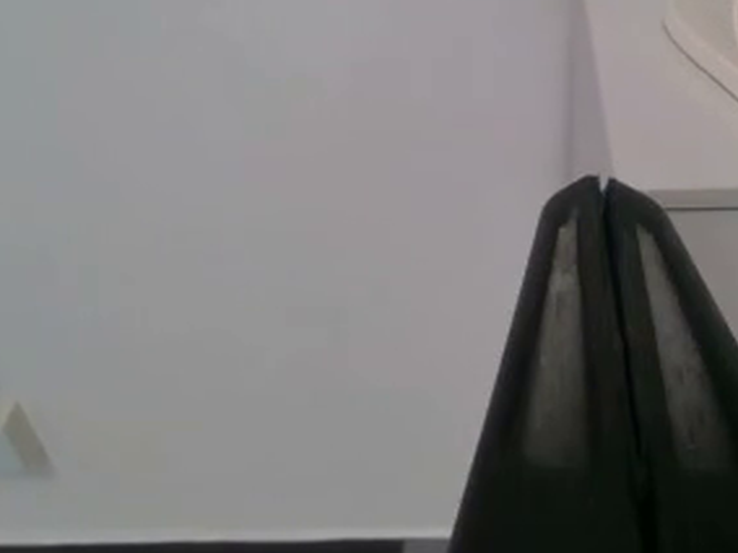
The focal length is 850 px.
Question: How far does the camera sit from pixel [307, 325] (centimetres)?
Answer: 68.3cm.

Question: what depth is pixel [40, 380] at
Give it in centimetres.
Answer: 75.5cm.

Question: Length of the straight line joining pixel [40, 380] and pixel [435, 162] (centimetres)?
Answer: 39.4cm.

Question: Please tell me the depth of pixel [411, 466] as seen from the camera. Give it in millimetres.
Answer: 788mm.

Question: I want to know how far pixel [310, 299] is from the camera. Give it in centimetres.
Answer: 66.4cm.

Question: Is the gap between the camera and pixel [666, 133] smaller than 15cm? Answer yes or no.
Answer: No.

